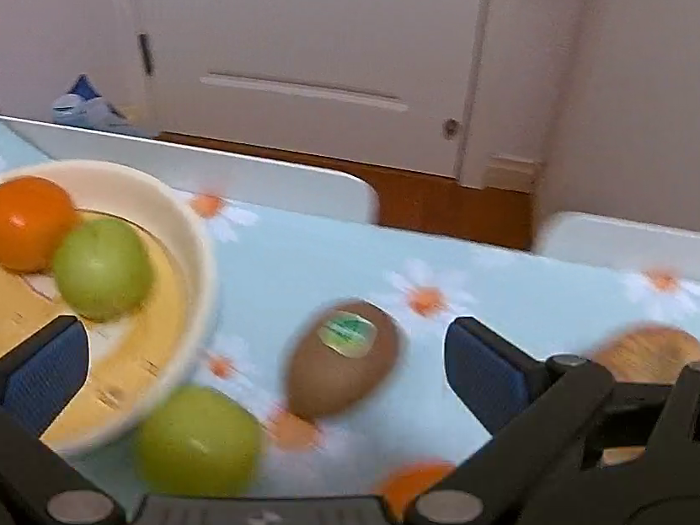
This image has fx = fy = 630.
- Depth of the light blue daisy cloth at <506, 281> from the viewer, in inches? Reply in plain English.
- The range from the camera to the light blue daisy cloth at <506, 281> is 13.1 in.
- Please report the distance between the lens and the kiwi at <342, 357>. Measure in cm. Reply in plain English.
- The camera sees the kiwi at <342, 357> at a depth of 27.3 cm.
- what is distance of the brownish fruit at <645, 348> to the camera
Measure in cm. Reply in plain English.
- The depth of the brownish fruit at <645, 348> is 23.0 cm.
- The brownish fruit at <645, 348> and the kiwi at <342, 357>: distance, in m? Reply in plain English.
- Taking depth into account, the brownish fruit at <645, 348> and the kiwi at <342, 357> are 0.139 m apart.
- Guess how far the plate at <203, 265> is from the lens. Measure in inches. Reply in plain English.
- The plate at <203, 265> appears at a camera distance of 12.5 in.
